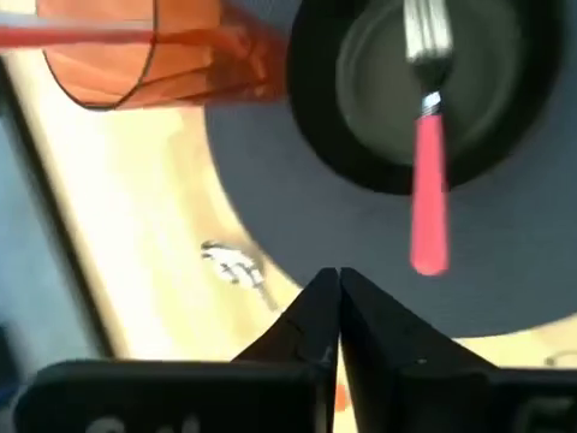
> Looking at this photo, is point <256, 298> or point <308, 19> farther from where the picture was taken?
Point <256, 298>
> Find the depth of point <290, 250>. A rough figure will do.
Roughly 14 inches
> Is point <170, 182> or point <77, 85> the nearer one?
Point <77, 85>
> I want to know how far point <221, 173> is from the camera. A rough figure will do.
Roughly 15 inches
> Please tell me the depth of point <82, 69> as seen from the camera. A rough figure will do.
Roughly 9 inches
